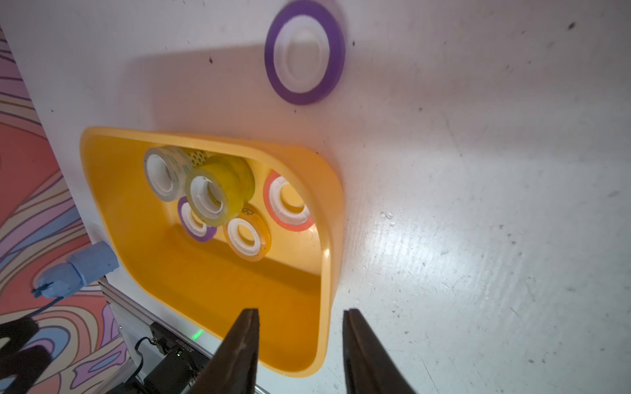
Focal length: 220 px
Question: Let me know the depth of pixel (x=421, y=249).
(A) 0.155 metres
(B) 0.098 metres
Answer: A

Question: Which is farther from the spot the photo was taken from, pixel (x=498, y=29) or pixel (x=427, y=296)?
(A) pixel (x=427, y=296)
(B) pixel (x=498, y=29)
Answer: A

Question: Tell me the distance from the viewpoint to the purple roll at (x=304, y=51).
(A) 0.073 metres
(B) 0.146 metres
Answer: B

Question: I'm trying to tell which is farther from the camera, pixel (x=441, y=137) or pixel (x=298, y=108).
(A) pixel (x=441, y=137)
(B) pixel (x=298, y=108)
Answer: B

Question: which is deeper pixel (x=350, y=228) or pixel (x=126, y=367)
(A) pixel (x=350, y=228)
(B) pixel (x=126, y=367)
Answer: B

